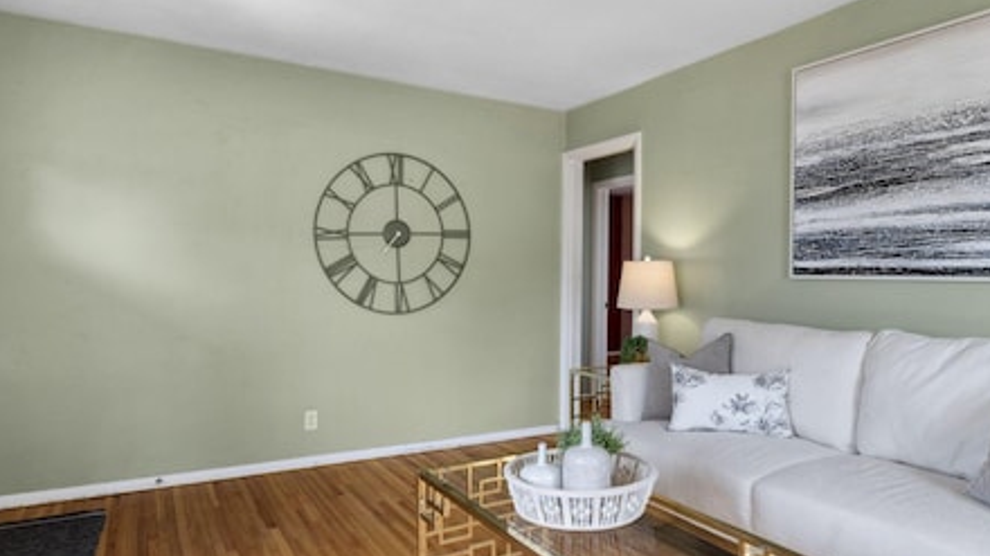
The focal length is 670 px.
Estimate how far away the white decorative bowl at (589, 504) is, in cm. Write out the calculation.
Edge pixels: (504, 478), (656, 479)
Actual size ≈ 39.2 cm
Apparent size = √((656 − 504)² + (479 − 478)²) = 152 px
Distance = focal length × actual size ÷ apparent size = 670 × 39.2 ÷ 152 = 172.8 cm
